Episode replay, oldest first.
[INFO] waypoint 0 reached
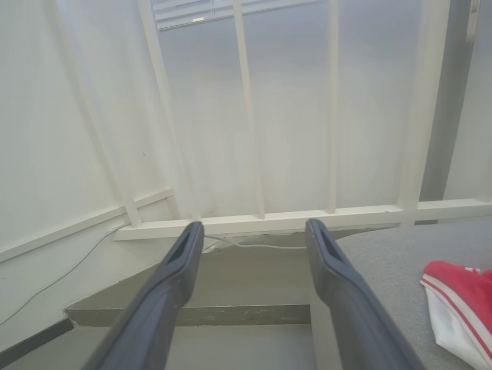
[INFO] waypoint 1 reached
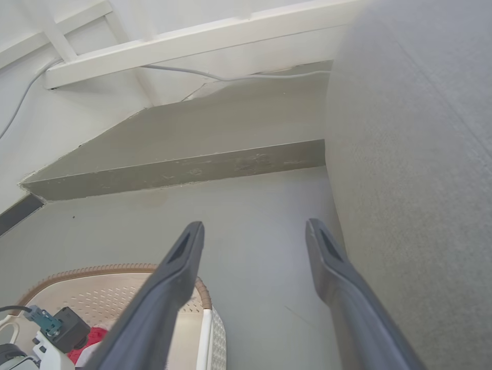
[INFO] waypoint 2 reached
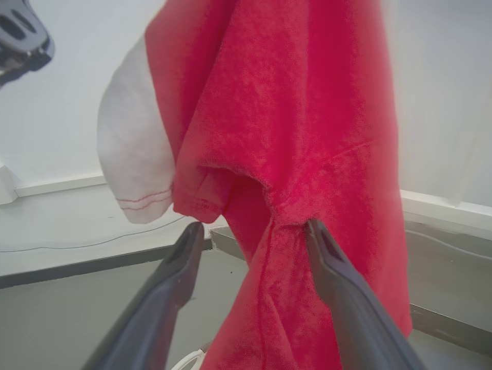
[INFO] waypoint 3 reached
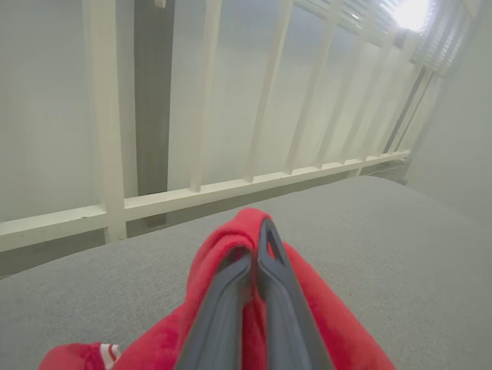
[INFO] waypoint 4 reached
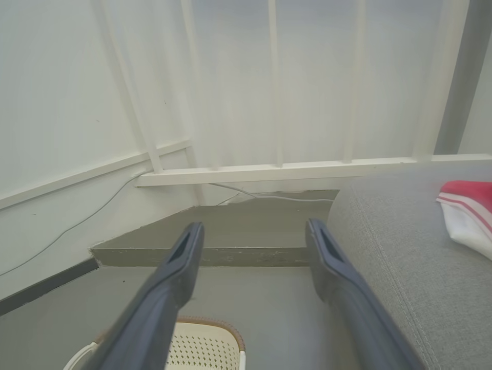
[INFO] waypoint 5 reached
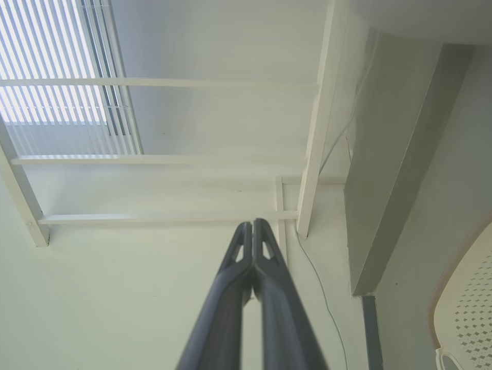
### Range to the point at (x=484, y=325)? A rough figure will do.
41 centimeters

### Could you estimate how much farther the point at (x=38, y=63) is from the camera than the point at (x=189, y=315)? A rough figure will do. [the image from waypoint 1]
18 centimeters

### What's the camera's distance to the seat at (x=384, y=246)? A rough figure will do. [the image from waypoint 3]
35 centimeters

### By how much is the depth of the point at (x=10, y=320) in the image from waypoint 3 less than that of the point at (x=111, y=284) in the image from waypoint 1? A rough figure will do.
15 centimeters

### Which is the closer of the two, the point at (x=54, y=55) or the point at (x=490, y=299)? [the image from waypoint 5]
The point at (x=490, y=299)

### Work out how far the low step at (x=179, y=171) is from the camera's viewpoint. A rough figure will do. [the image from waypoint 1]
62 centimeters

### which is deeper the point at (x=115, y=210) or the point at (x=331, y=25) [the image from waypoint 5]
The point at (x=115, y=210)

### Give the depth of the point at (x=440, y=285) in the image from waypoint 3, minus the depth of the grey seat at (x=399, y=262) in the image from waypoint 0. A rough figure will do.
-7 centimeters

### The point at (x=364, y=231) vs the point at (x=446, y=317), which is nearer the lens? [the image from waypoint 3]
The point at (x=446, y=317)

